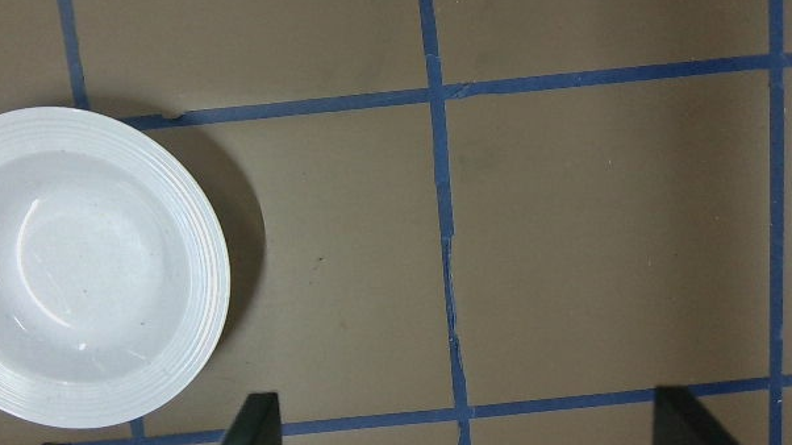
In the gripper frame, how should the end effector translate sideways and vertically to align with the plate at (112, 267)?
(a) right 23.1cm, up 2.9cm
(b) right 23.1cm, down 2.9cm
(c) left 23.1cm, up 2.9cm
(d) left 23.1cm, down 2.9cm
d
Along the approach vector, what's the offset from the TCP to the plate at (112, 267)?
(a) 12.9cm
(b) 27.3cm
b
